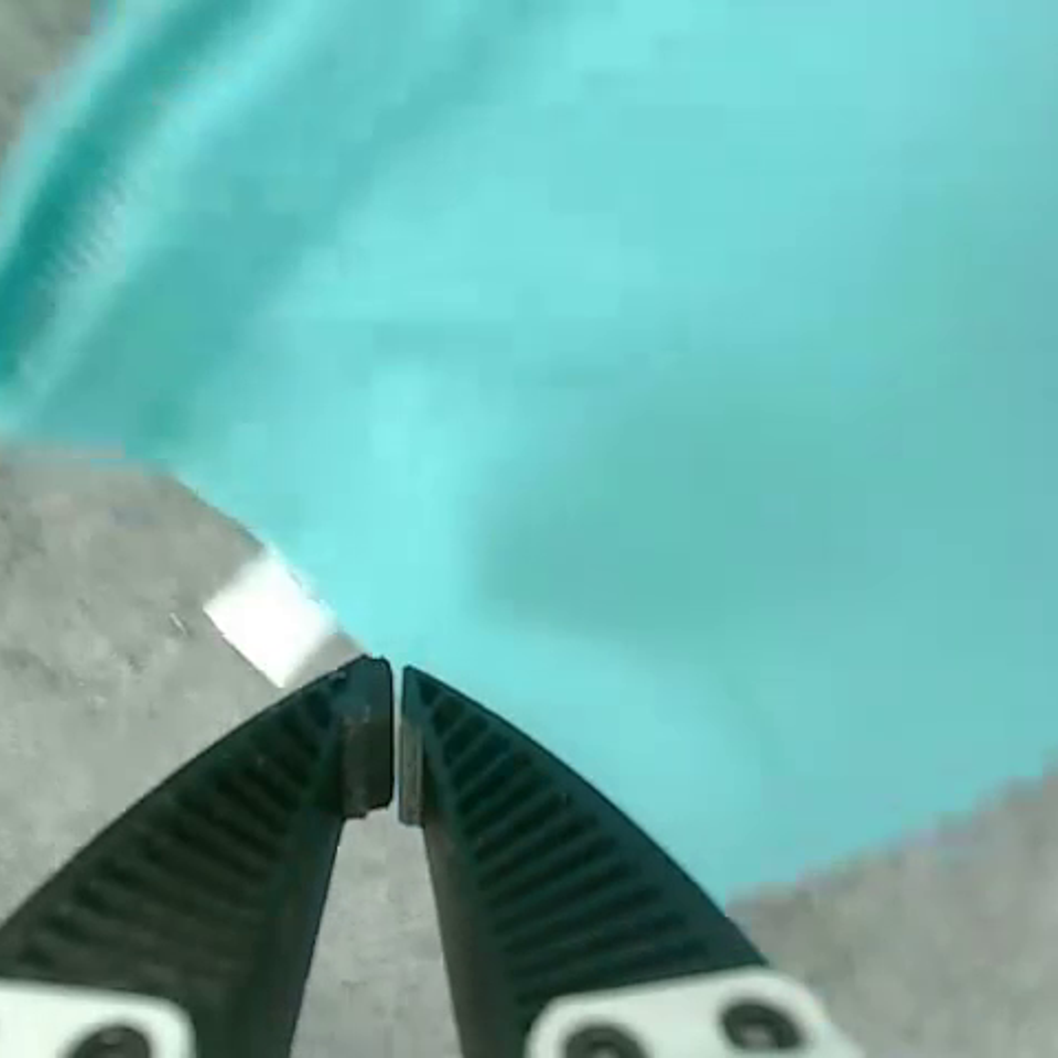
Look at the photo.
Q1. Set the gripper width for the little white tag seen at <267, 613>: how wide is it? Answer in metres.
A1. ~0.021 metres

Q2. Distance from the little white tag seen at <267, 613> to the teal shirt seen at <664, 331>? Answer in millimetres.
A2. ~85 millimetres

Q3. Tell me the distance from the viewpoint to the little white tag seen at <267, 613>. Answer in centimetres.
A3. ~17.9 centimetres

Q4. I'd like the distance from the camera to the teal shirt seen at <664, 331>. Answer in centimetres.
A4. ~14.3 centimetres

